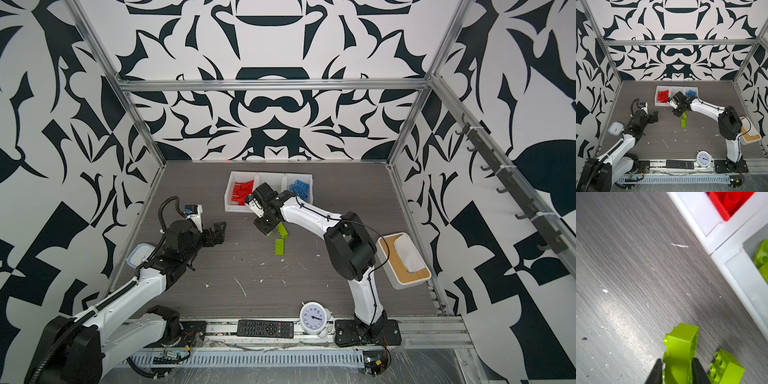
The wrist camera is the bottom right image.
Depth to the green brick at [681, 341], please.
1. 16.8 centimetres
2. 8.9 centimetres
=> 2
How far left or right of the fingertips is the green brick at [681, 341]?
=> 0.3 centimetres right
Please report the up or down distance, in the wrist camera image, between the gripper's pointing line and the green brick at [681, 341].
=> 1.9 centimetres up
